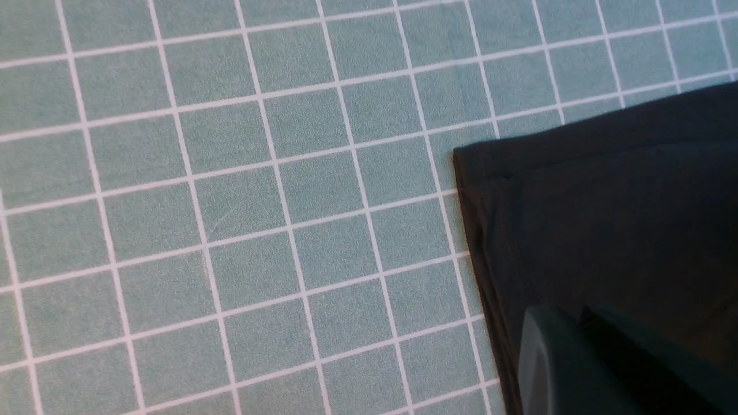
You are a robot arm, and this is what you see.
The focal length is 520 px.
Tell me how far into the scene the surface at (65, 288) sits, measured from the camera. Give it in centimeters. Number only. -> 27.2
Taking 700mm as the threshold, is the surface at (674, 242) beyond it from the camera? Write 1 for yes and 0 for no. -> 0
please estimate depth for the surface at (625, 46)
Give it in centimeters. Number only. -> 35.0
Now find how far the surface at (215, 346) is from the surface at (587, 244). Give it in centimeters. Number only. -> 23.0
